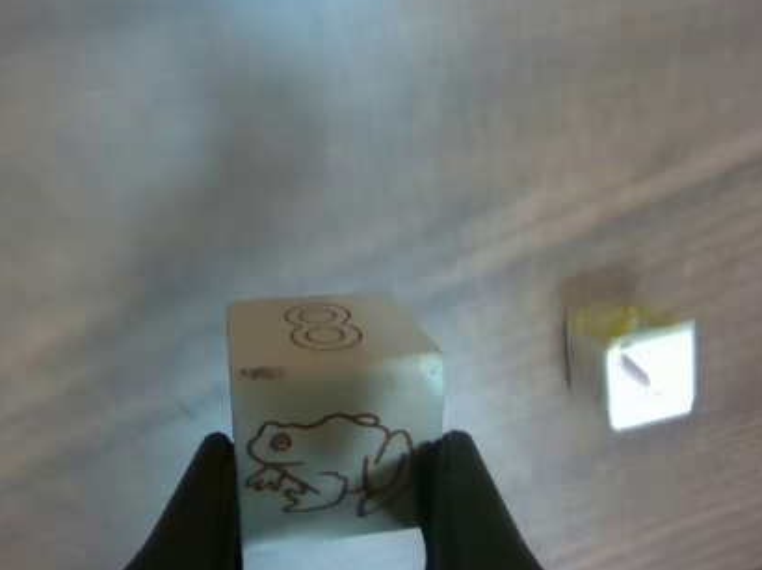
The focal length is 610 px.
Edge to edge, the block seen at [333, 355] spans 31 millimetres.
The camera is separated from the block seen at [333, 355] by 93 millimetres.
